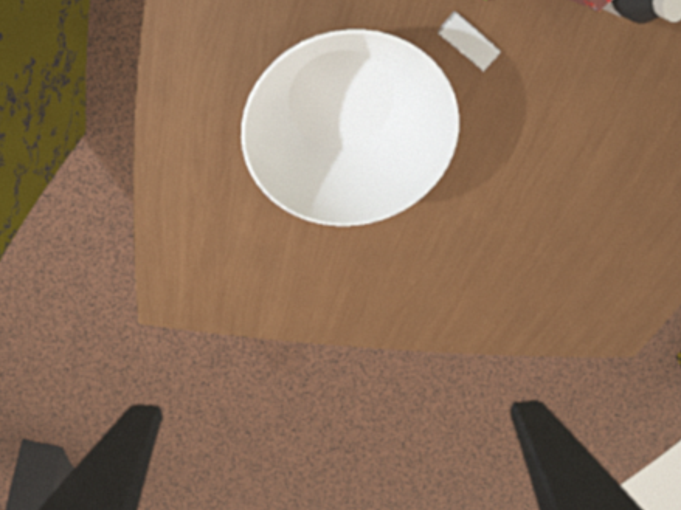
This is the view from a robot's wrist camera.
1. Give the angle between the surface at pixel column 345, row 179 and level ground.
63 deg
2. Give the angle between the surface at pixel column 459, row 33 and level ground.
0 deg
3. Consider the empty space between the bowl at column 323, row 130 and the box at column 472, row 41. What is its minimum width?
2.1 inches
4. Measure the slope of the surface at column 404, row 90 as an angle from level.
59 deg
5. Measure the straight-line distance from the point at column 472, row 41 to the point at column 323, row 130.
7.3 inches
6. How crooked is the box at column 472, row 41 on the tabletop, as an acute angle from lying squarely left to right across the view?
36 deg
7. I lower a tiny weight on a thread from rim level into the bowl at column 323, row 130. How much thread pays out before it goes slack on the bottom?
3.5 inches
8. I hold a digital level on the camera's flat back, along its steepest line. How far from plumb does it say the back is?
49 deg
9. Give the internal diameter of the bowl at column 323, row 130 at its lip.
7.5 inches
